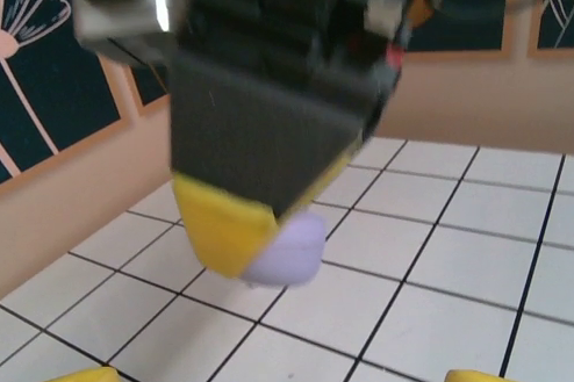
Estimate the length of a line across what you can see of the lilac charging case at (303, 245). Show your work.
Physical size ≈ 4.0 cm
Edges: (268, 286), (323, 224)
Size in pixels = sqrt((323 - 268)^2 + (286 - 224)^2) = 83 px
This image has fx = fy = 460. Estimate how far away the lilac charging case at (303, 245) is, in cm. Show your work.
Distance = focal length * physical size / size in pixels = 460 * 4.0 / 83 = 22.2 cm
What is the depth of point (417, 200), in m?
0.539
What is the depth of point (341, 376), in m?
0.356
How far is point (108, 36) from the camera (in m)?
0.180
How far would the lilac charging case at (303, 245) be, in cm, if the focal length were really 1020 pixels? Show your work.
Distance = focal length * physical size / size in pixels = 1020 * 4.0 / 83 = 49.2 cm
